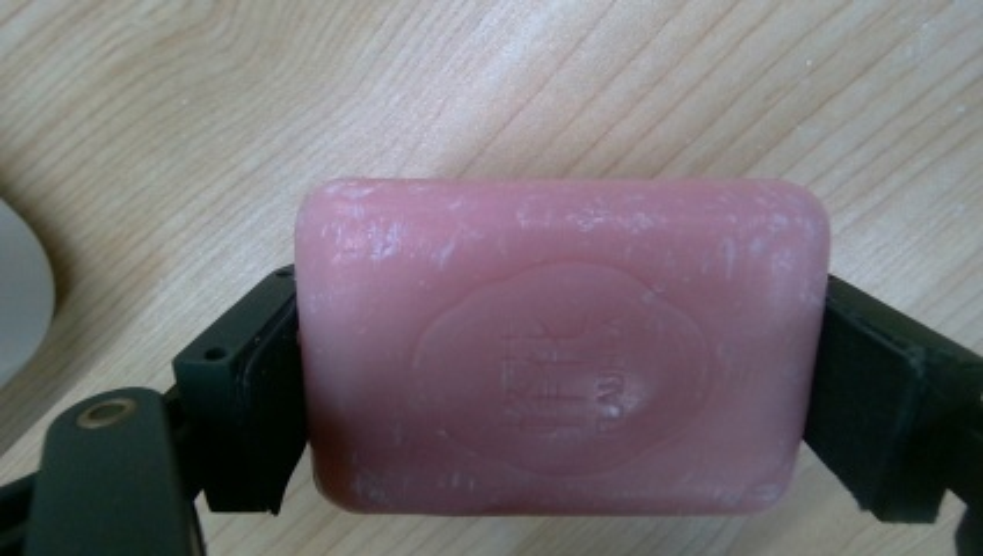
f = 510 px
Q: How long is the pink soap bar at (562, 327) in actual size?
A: Approximately 7.4 cm
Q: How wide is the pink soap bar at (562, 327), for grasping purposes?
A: Approximately 4.9 cm
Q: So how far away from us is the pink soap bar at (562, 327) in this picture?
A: Approximately 6.8 cm
